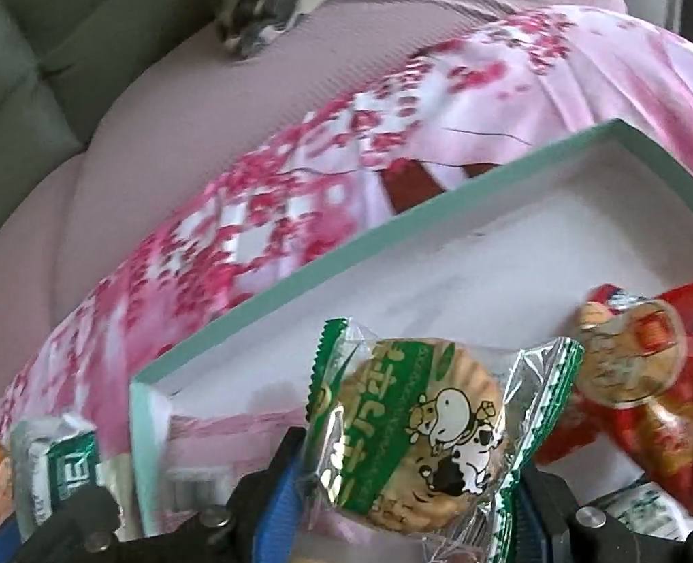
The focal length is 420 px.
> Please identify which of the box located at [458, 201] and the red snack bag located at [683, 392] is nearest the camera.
The red snack bag
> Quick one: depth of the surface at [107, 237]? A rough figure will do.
~38 cm
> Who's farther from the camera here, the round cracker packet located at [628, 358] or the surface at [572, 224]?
The surface at [572, 224]
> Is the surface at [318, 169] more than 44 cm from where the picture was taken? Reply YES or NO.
NO
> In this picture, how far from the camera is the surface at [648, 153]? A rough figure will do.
~15 cm
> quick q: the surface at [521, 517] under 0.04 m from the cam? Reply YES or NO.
NO
